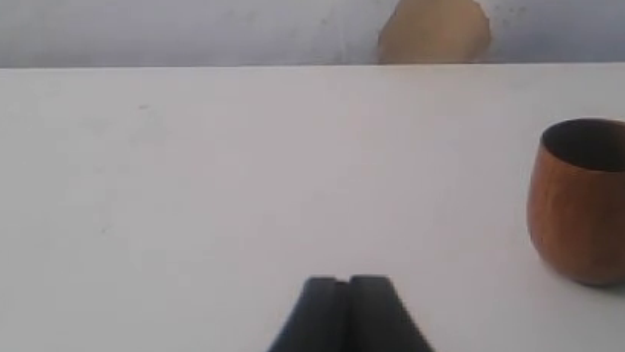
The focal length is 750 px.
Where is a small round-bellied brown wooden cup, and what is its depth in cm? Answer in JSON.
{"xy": [599, 183], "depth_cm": 37.7}
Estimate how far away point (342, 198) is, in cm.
50.6
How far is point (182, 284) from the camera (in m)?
0.437
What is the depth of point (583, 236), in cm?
39.3
